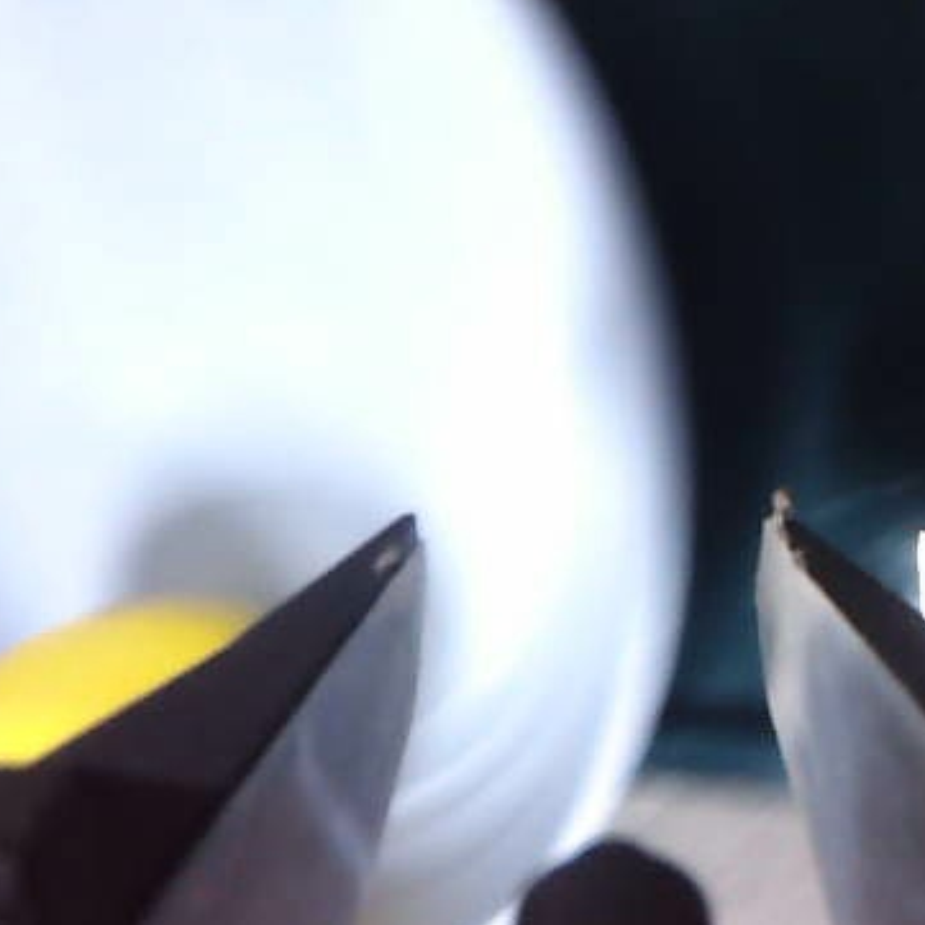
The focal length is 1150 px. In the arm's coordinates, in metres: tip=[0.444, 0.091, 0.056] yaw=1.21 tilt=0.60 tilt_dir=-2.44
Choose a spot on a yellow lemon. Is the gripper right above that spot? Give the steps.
Yellow lemon: pixel (47, 690)
Where the gripper would land: (734, 526)
Error right in the image ≈ -0.082 m
Error up in the image ≈ -0.026 m
Image right, in the arm's axes = (cos(yaw), sin(yaw)) = (cos(1.21), sin(1.21)) = (0.353, 0.936)
Image up, in the arm's axes = (-sin(yaw), cos(yaw)) = (-0.936, 0.353)
Move = error right × image right + error up × image up = -0.082 × (0.353, 0.936) + (-0.026) × (-0.936, 0.353) = (-0.005, -0.086) m
Target = tip + move = (0.444, 0.091) + (-0.005, -0.086) = (0.439, 0.005) m
Length of the move = √((-0.005)² + (-0.086)²) = 0.086 m
Lined up (within 0.02 m)? 0.086 ≥ 0.02, so no
